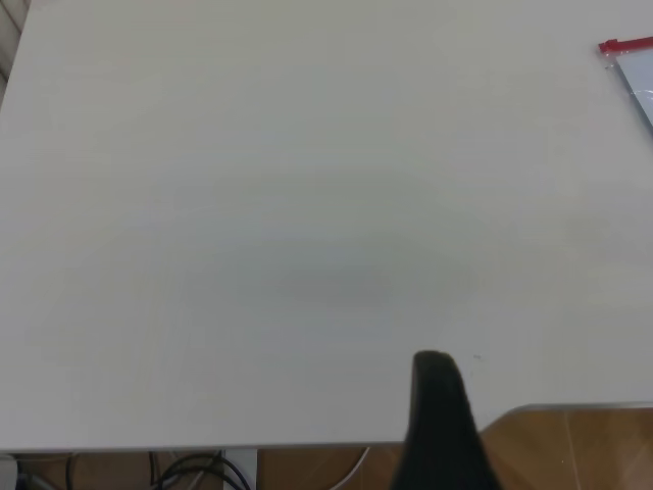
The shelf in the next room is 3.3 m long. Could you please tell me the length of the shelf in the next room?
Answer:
The shelf in the next room is 3.3 m long.
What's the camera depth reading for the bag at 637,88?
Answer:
0.569 m.
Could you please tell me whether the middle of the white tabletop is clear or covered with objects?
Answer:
The middle of the white tabletop is clear.
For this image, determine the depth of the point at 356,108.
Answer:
0.560 m.
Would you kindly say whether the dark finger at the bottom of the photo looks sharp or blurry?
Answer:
The dark finger looks blurry.
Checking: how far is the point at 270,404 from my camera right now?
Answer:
0.436 m.
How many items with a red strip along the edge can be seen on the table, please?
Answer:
There is one item with a red strip along its edge.
